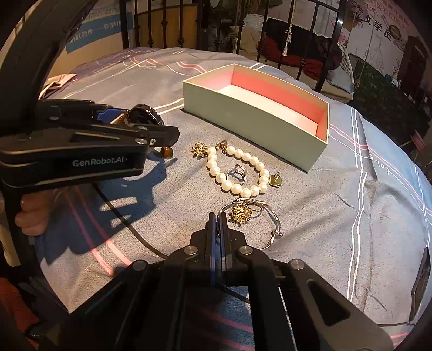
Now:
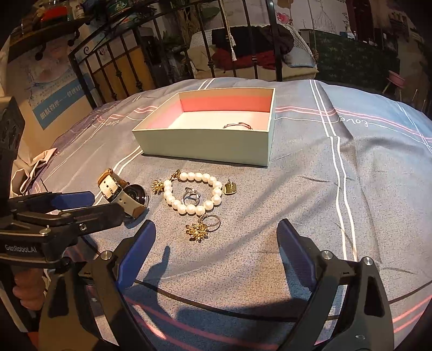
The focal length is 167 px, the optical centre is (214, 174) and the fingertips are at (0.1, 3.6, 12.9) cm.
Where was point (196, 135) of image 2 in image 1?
[252, 113]
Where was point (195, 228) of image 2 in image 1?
[238, 210]
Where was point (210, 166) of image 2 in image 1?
[257, 150]
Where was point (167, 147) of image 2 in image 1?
[216, 113]
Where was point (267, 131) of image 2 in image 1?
[325, 143]
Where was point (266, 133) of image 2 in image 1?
[324, 144]
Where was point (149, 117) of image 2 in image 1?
[203, 75]
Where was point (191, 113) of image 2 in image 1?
[240, 89]
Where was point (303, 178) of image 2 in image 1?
[337, 197]
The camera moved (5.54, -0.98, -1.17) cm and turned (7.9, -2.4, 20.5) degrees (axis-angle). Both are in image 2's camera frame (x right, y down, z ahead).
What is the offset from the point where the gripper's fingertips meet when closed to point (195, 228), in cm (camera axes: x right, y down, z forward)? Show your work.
Same point in image 1: (238, 210)
Lens distortion: small
With the camera's turn undone = (238, 210) rotated by (-7.9, 2.4, -20.5) degrees = (262, 222)
Shift in x = 262 - 195 = 67 px
Pixels from centre = 262 - 214 = 48 px
Depth = (focal length * move right - pixels from centre * move ahead) / shift = (167 * 5.54 - 48 * (-1.17)) / 67 = (925.18 - (-56.16)) / 67 = 981.34 / 67 = 14.6 cm
Right of the camera ≈ -1.8 cm
Down from the camera ≈ 4.9 cm
From the fingertips = (right, down, depth) - fingertips = (-1.8, 4.9, 14.6) - (0.1, 3.6, 12.9) = (-1.9, 1.3, 1.7) cm
If I closed now, would that point be between the fingertips? maybe
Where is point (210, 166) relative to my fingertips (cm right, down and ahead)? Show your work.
Same point in image 1: (257, 150)
Lens distortion: small
With the camera's turn undone = (257, 150) rotated by (-7.9, 2.4, -20.5) degrees = (257, 158)
Shift in x = 257 - 210 = 47 px
Pixels from centre = 257 - 214 = 43 px
Depth = (focal length * move right - pixels from centre * move ahead) / shift = (167 * 5.54 - 43 * (-1.17)) / 47 = (925.18 - (-50.31)) / 47 = 975.49 / 47 = 20.8 cm
Right of the camera = (x - centre x) * depth / focal length = (210 - 214) * 20.8 / 167 = -0.5 cm
Down from the camera = (y - centre y) * depth / focal length = (166 - 174) * 20.8 / 167 = -1.0 cm
From the fingertips = (right, down, depth) - fingertips = (-0.5, -1.0, 20.8) - (0.1, 3.6, 12.9) = (-0.6, -4.6, 7.9) cm
If I closed now, would that point be between the fingertips? no
